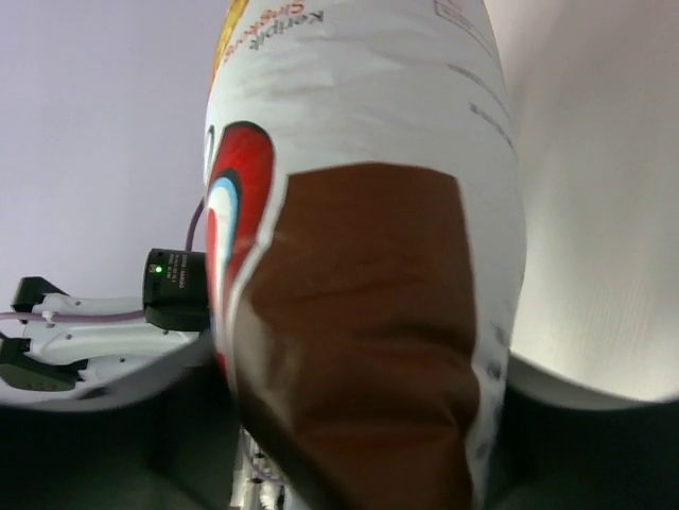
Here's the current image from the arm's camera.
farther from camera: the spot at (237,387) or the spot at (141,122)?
the spot at (141,122)
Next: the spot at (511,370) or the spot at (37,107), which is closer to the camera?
the spot at (511,370)
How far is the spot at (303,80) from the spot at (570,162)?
23.0 centimetres
